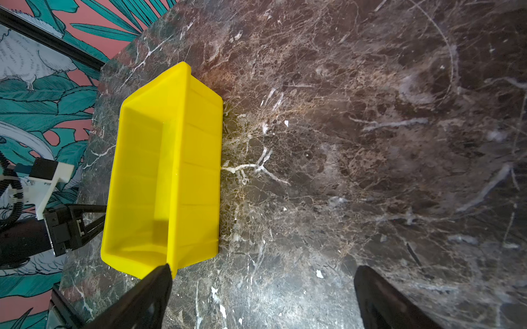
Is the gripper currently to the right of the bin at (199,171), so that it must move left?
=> yes
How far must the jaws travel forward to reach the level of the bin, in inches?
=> The forward distance from the fingertips along the gripper's pointing direction to the bin is 5.4 in.
